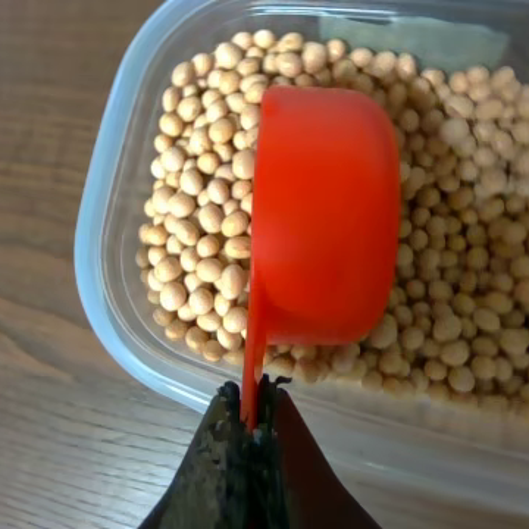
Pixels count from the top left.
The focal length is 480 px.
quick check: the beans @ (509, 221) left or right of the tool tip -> The beans @ (509, 221)? right.
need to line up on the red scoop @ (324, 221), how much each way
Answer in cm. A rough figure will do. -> Approximately 2 cm to the right and 4 cm up.
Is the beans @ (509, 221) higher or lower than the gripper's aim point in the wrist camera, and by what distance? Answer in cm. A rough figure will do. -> Move 3 cm up.
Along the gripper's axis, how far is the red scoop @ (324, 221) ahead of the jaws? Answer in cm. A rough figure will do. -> 2 cm or so.
